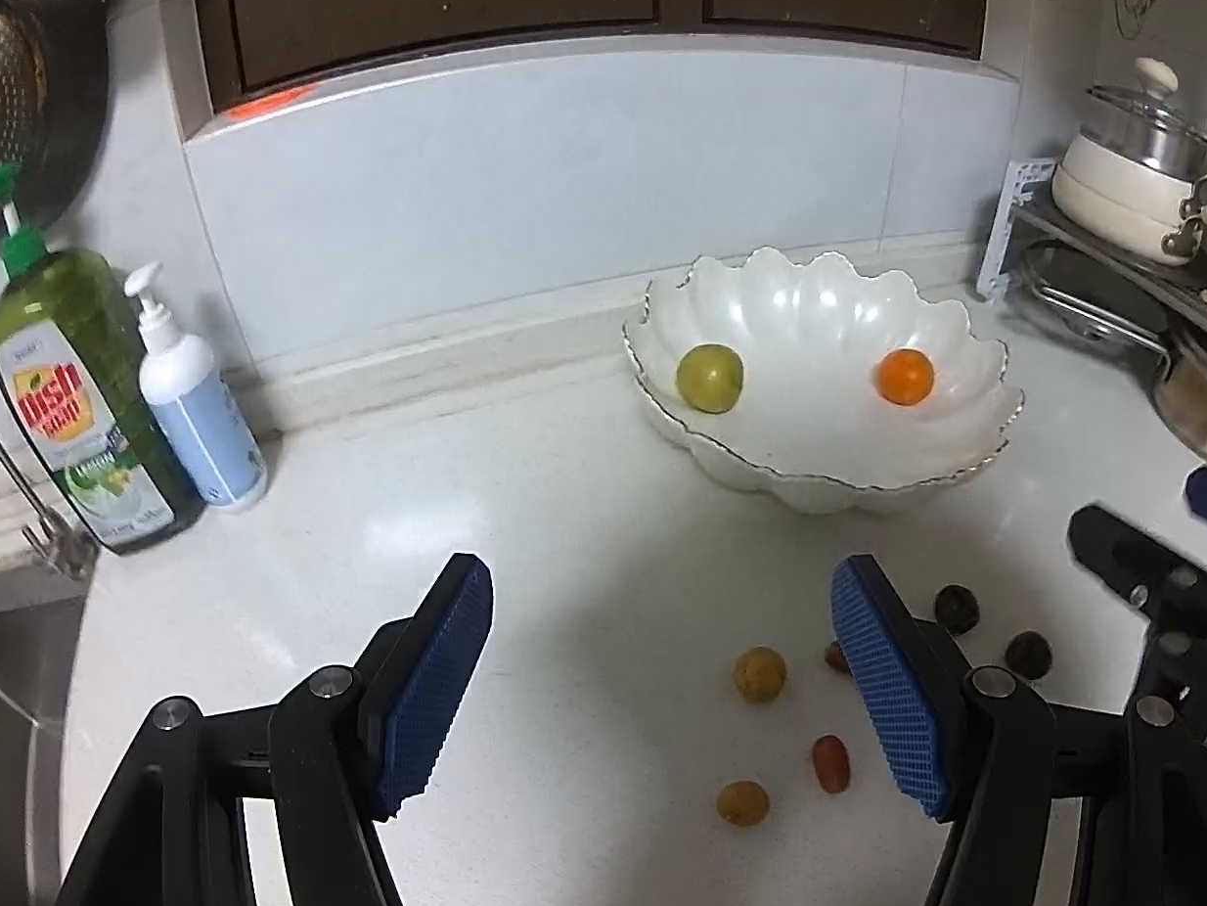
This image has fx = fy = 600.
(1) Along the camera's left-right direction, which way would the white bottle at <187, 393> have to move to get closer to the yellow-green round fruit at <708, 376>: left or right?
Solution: right
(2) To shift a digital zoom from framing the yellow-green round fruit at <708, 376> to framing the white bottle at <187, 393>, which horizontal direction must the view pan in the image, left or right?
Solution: left
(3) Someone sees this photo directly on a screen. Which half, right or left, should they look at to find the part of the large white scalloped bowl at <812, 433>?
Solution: right
